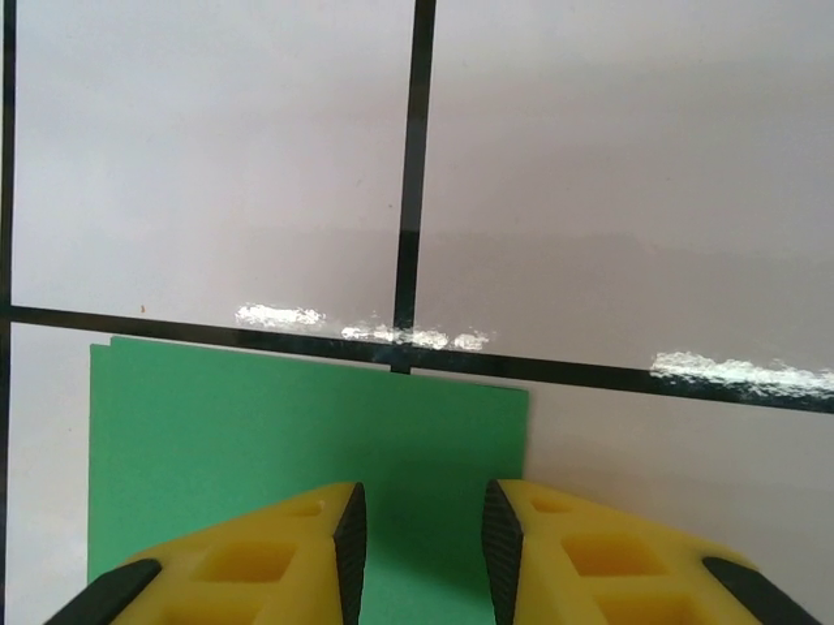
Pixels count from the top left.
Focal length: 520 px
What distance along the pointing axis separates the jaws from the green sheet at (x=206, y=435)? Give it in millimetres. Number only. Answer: 18
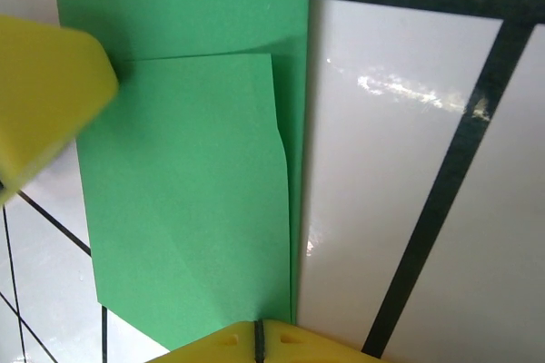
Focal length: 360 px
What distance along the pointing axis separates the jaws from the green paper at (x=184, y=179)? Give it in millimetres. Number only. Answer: 21
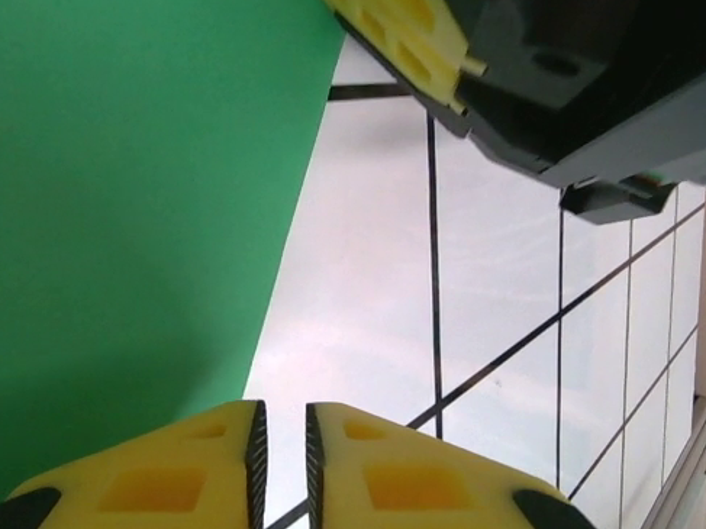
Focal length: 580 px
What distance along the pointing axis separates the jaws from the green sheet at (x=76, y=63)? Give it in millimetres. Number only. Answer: 26
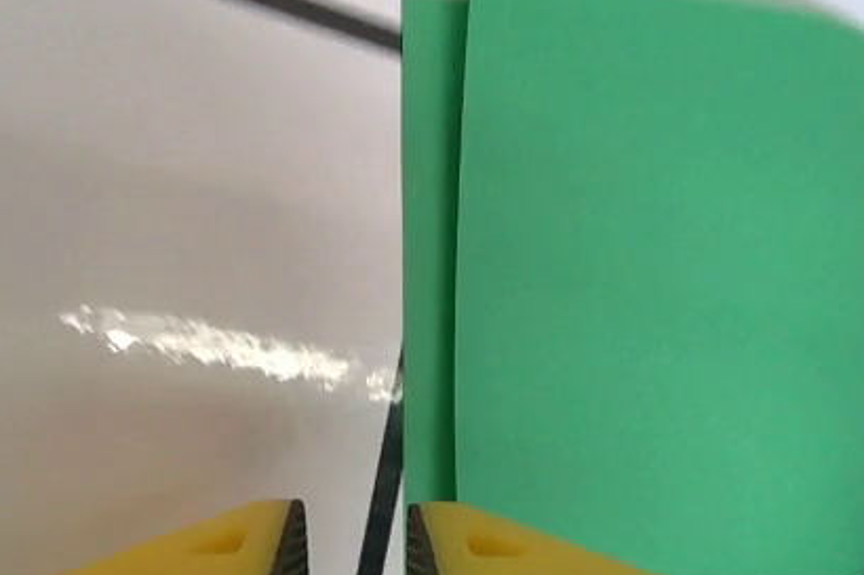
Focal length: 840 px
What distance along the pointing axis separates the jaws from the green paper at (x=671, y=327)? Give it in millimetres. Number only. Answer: 45
